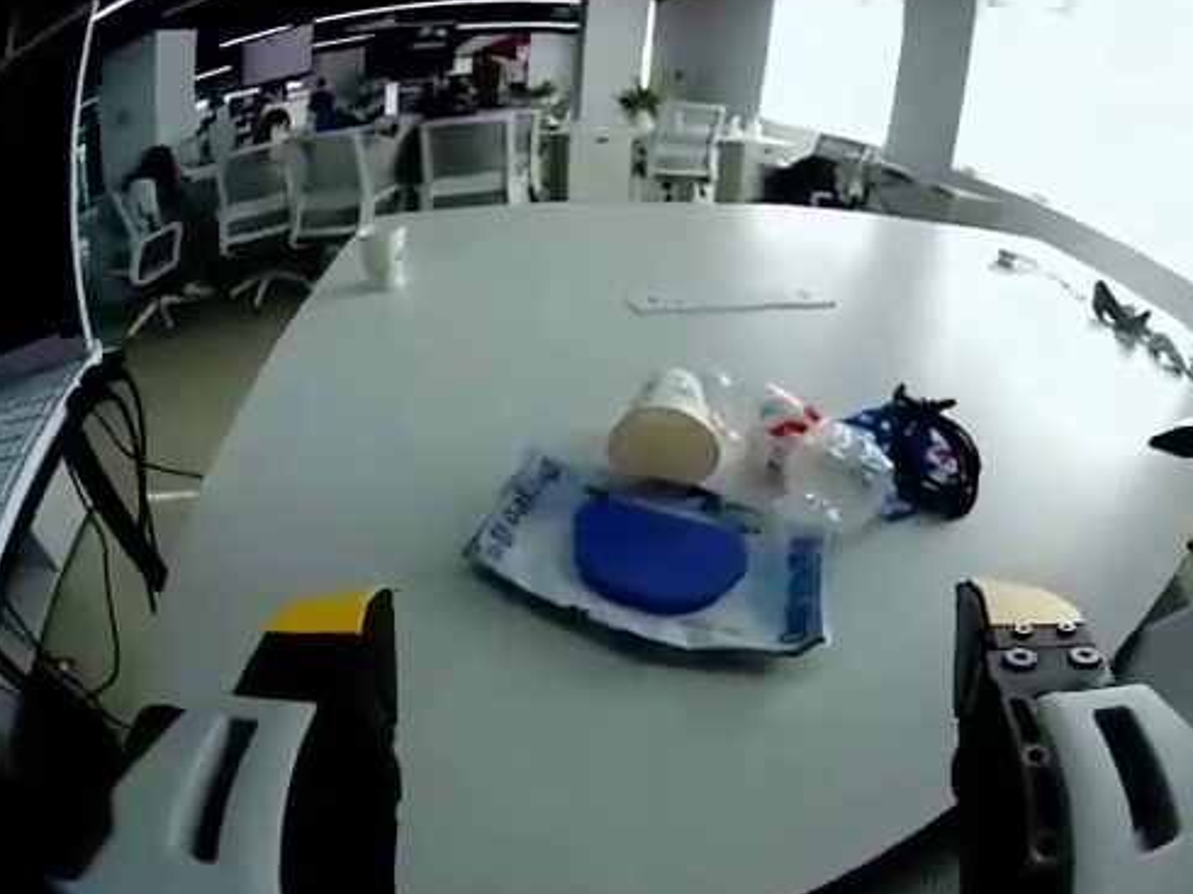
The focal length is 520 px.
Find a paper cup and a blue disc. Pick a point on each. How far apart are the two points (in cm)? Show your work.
Paper cup: at (665, 437), depth ≈ 34.4 cm
Blue disc: at (661, 563), depth ≈ 29.1 cm
Offset in the image plane ≈ 7.0 cm
Depth offset = 34.4 - 29.1 = 5.3 cm
Straight-line distance = √(offset in the image plane² + depth offset²) = √(7.0² + 5.3²) = 8.8 cm
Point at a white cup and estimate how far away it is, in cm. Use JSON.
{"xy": [378, 242], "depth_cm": 59.5}
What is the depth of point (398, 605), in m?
0.253
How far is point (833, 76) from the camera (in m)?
3.290
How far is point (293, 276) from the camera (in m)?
2.187
